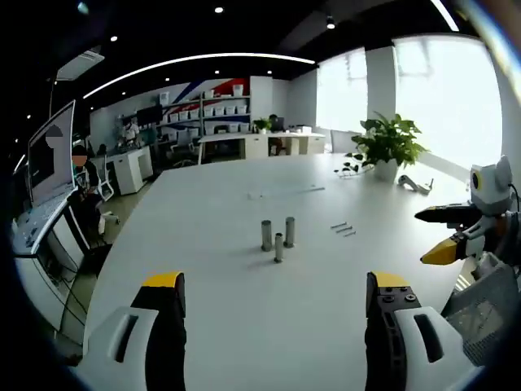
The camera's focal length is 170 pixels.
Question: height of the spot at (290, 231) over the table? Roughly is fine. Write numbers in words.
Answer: four centimetres

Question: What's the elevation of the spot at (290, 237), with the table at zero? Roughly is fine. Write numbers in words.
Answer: three centimetres

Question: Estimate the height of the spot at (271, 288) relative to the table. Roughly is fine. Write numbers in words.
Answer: zero centimetres

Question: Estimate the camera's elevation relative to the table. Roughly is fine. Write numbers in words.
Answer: twenty-five centimetres

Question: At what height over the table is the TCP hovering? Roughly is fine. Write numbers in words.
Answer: fourteen centimetres

